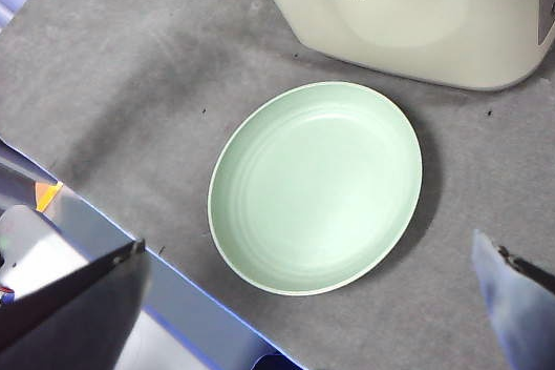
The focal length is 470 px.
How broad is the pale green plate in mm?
196 millimeters
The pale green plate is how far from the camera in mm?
426 millimeters
